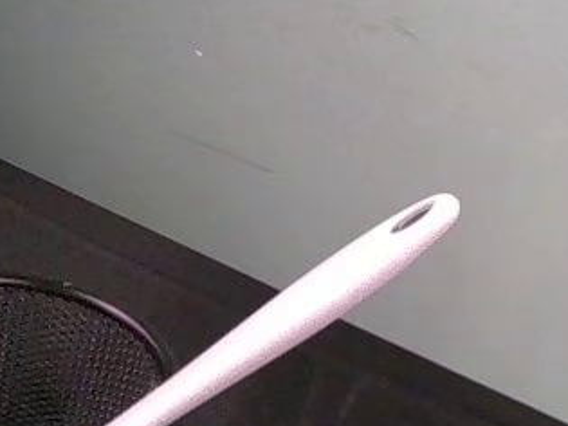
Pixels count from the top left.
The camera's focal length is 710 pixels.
the spot at pixel column 494, row 67 distance from viewpoint: 66.3 cm
camera proximity the spot at pixel column 442, row 27 vs the spot at pixel column 197, row 130: The spot at pixel column 442, row 27
farther target (the spot at pixel column 274, row 179, the spot at pixel column 428, row 29): The spot at pixel column 274, row 179
the spot at pixel column 224, row 383/the spot at pixel column 482, row 228 farther from lens: The spot at pixel column 482, row 228
spatial distance the spot at pixel column 224, row 383 to the spot at pixel column 494, row 67: 57.0 cm
